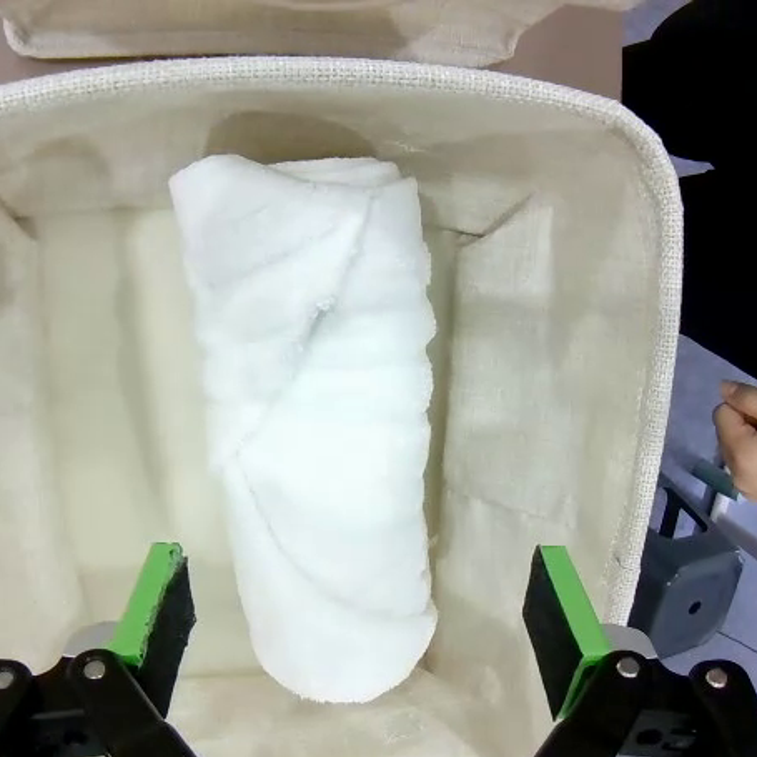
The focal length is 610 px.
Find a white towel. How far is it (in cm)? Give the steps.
Location: (320, 416)
Opposite edges: (208, 440), (429, 408)
Size in the image = √((429 - 208)² + (440 - 408)²) = 223 px
Real size ≈ 7.4 cm
Depth = focal length · real size / size in the image = 610 · 7.4 / 223 = 20.2 cm
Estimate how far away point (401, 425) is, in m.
0.195
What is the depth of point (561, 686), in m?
0.106
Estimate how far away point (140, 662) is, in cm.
9.5
